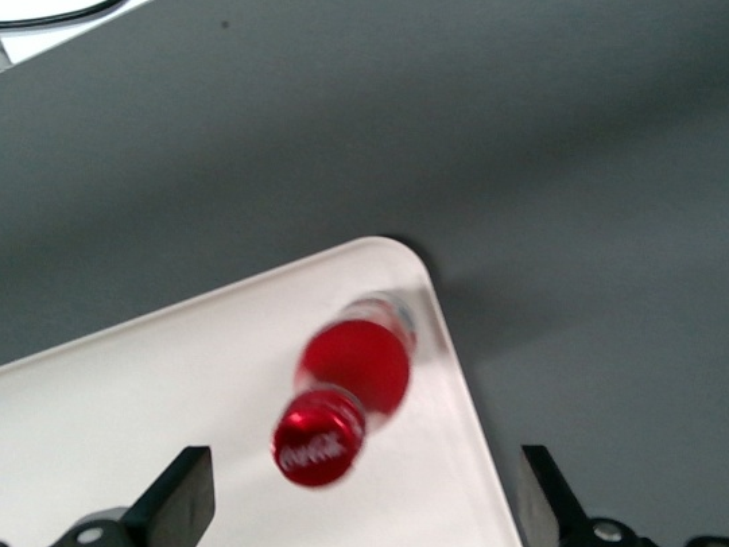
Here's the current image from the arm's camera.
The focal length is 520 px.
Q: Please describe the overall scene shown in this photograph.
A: A clear bottle with a red label and a red Coca-Cola cap is near the rounded corner of a pale tray, which rests on a plain dark grey surface. The dark fingers of a gripper enter the view from the bottom edge. The image is slightly blurred, and a black cable appears against a bright area in the upper left corner.
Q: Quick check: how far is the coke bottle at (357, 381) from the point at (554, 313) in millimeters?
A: around 166 mm
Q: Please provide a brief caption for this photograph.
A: Red-capped Coca-Cola bottle on a pale tray
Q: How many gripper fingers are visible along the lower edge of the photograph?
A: Two gripper fingers are visible.
